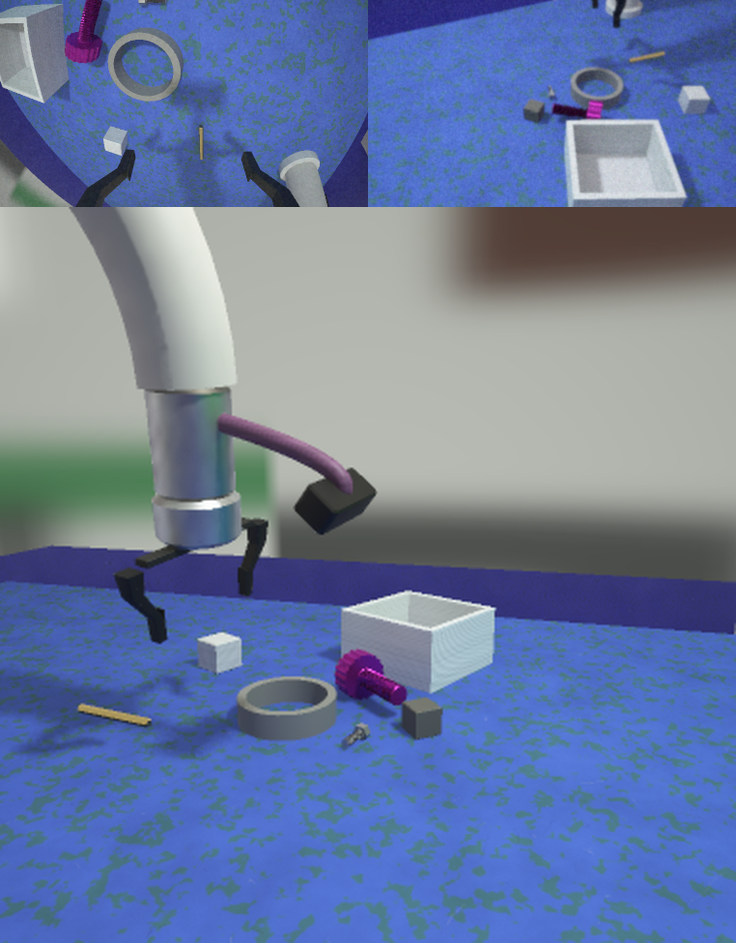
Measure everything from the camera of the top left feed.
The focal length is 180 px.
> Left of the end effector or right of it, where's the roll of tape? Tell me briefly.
From what I can see, left.
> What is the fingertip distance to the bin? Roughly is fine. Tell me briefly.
Approximately 22 centimeters.
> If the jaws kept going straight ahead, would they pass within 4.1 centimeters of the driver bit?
no
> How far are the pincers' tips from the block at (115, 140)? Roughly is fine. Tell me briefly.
Something like 19 centimeters.
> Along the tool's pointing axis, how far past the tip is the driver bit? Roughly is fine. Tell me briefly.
11 centimeters from the fingertips.
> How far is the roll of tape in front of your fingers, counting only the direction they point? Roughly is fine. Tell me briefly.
The roll of tape is 12 centimeters ahead.
